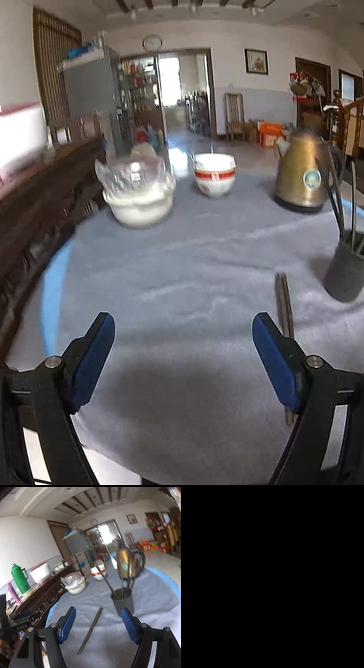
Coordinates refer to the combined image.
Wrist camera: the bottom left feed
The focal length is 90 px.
- Which is closer: the holder at (124, 602), the loose chopsticks at (92, 627)?
= holder
- Where along the depth axis is point (60, 518), counting from the camera, in m?
= 2.84
- Distance, the holder at (124, 602) to the loose chopsticks at (92, 627), in m?
= 0.17
- What distance separates point (75, 648) from the camera, in m?
= 0.24
- Answer this for the image: point (130, 591) closer to the camera than point (72, 543)? Answer yes or no.
= yes
- Point (96, 525) vs point (66, 519): how much deeper into the scene is the first, in m?
= 0.79
- Estimate how far from the lens point (88, 553) is. I need it in m.
= 3.00
